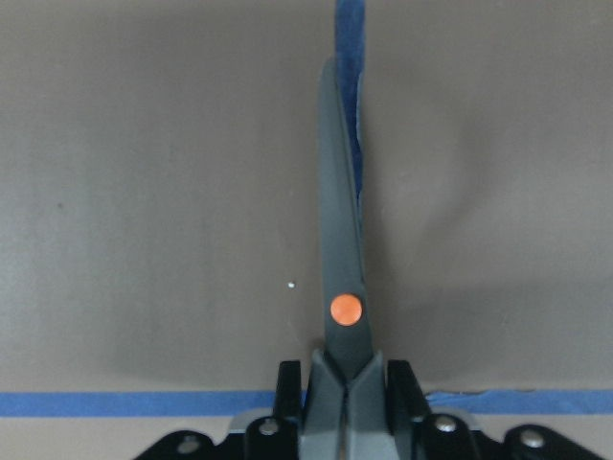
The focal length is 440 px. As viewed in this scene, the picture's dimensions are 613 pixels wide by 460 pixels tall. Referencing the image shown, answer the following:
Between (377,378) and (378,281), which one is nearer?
(377,378)

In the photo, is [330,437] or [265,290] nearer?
[330,437]

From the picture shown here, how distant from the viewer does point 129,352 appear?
164mm

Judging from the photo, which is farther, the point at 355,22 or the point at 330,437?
the point at 355,22

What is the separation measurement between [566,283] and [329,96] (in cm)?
11.1

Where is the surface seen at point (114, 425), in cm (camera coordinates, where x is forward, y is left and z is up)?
(16.8, 7.4, -7.4)

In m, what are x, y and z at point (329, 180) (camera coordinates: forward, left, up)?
(0.153, -0.007, 0.017)

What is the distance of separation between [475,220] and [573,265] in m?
0.041

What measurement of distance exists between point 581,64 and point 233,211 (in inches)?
5.26

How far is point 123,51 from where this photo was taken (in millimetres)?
152

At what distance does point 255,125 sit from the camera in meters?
0.156

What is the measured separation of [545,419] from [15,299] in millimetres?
204

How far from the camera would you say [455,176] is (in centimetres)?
15.9

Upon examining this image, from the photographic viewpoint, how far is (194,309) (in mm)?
163

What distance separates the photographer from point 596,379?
169mm

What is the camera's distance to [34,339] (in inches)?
6.43

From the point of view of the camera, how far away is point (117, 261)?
160 mm
